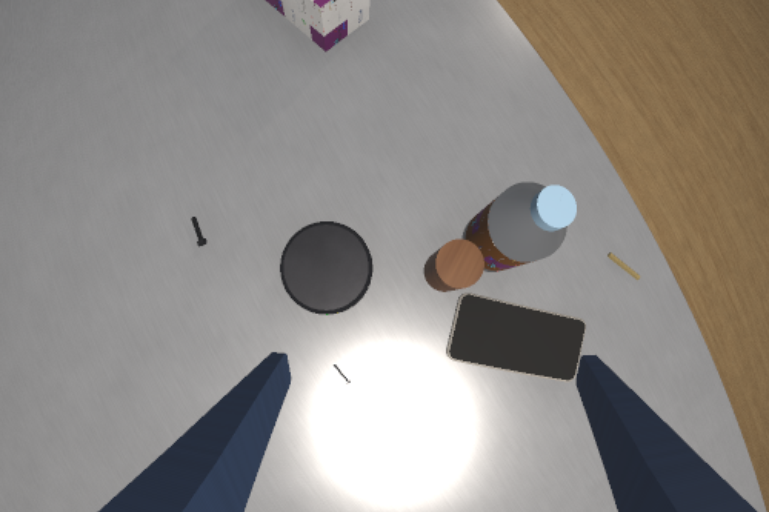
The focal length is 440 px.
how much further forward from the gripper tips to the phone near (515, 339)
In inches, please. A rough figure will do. 11 inches
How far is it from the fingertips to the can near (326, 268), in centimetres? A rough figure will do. 29 centimetres
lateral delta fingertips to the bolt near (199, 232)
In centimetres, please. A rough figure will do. left: 23 centimetres
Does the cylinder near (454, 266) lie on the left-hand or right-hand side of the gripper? right
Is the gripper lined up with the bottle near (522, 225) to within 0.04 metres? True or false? false
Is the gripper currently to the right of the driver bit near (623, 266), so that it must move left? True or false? false
